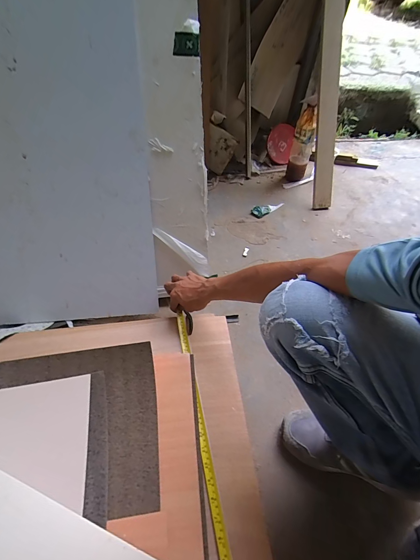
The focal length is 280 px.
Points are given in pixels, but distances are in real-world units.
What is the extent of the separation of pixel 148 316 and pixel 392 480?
1.988ft

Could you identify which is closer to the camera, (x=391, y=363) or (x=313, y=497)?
(x=391, y=363)

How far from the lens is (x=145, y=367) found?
56.0 cm

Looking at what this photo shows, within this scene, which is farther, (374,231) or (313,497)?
(374,231)

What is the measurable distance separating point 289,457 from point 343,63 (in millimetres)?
2237

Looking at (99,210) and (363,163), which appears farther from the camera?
(363,163)

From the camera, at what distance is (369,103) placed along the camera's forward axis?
1621 millimetres

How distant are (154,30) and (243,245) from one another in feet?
2.014

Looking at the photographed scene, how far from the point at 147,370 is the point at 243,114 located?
43.63 inches

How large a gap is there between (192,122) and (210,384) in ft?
2.068

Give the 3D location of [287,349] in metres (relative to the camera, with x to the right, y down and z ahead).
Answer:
(0.101, 0.090, 0.358)

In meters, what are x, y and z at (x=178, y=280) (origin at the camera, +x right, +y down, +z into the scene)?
(-0.079, 0.000, 0.685)

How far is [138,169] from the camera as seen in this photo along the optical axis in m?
0.700

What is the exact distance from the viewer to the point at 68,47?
0.619 metres

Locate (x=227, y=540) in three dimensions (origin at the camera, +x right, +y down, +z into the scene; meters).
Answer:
(0.028, 0.414, 0.439)

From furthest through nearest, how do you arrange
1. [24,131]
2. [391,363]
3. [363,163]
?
1. [363,163]
2. [24,131]
3. [391,363]

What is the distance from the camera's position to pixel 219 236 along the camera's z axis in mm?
995

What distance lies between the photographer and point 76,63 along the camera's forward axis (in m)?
0.628

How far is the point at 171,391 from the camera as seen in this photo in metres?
0.557

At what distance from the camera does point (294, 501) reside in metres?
0.545

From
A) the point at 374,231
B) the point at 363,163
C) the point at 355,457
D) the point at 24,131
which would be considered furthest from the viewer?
the point at 363,163

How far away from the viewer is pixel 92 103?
2.146ft

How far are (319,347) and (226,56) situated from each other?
1143 millimetres
